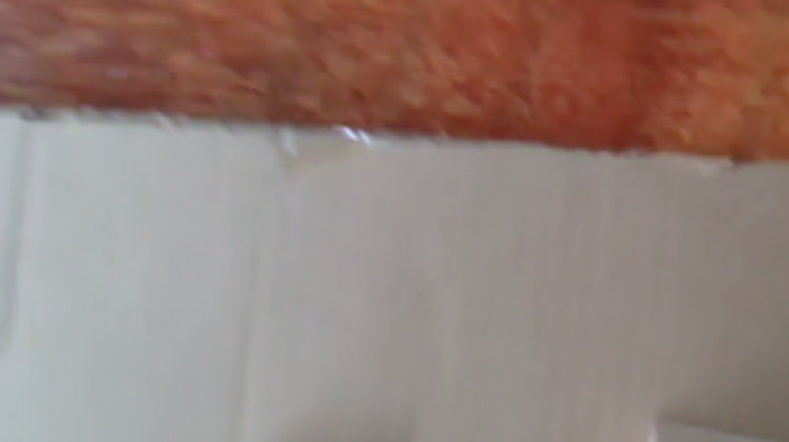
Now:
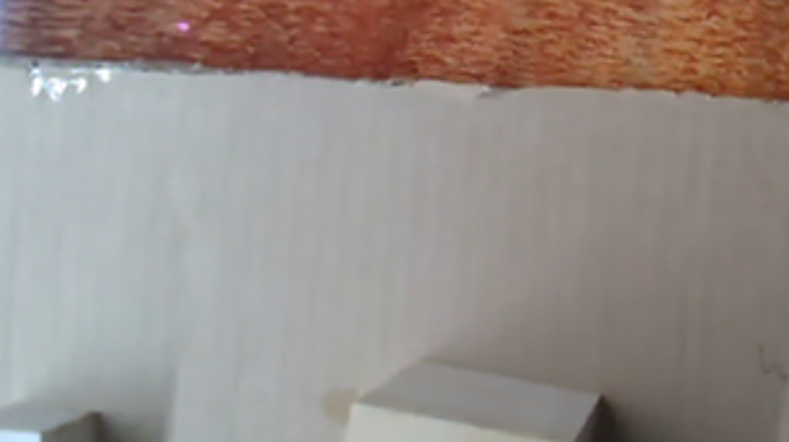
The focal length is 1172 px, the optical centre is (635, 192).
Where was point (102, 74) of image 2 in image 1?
[361, 140]
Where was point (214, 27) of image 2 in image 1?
[457, 99]
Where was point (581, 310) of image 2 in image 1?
out of view
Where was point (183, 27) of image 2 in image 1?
[427, 98]
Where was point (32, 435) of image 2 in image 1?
out of view
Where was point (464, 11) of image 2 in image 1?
[701, 90]
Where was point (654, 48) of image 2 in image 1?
out of view
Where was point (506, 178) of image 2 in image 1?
[743, 248]
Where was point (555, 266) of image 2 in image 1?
out of view
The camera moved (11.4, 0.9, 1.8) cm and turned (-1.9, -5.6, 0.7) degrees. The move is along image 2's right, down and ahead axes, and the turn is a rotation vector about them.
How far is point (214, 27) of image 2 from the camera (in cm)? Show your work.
Match in image 1: (457, 99)
Lens distortion: small
With the camera's turn undone = (457, 99) rotated by (1.9, 5.6, -0.7) degrees = (571, 62)
Shift in x = 571 - 214 = 357 px
Pixels from centre = 571 - 635 = -64 px
Depth = (focal length * move right - pixels from centre * move ahead) / shift = (1172 * 11.4 - (-64) * 1.8) / 357 = (13360.8 - (-115.2)) / 357 = 13476 / 357 = 37.7 cm
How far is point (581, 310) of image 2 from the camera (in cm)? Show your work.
Match in image 1: out of view, so can't triangulate
Depth by eye: about 36.2 cm
